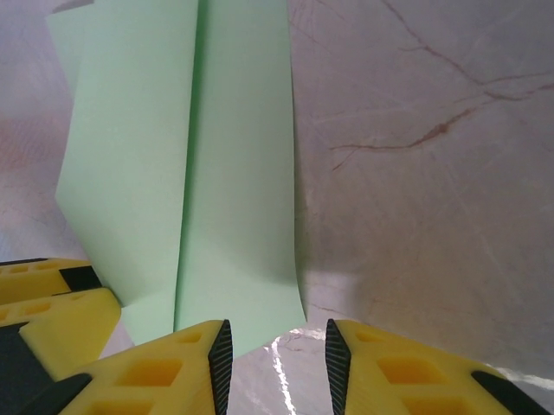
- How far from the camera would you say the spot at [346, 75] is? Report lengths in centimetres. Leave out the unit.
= 7.1
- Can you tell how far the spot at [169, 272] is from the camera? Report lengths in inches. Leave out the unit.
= 5.8
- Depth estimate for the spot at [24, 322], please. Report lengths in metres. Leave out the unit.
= 0.120
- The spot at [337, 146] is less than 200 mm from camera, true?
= yes
